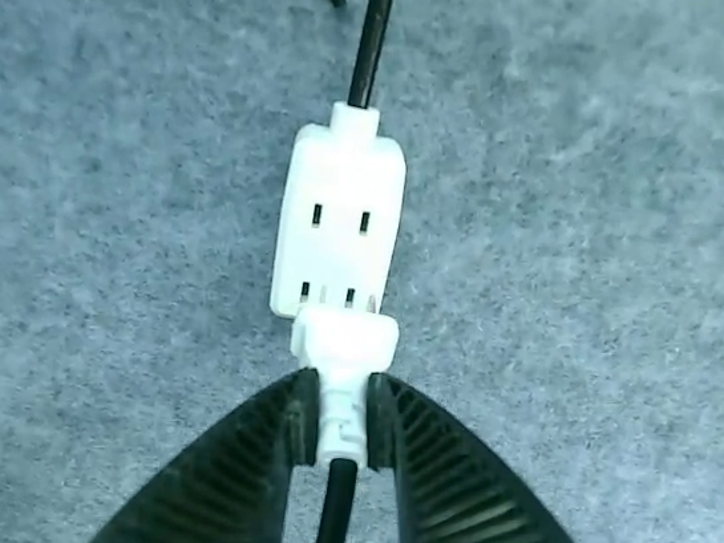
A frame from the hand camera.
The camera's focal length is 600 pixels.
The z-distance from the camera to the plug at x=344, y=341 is 13.8cm.
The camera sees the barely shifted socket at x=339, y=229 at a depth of 15.2cm.
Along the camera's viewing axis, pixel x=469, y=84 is 15.5cm out.
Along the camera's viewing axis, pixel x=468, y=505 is 9.0cm out.
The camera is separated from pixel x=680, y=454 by 20.0cm.
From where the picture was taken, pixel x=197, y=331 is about 18.7cm away.
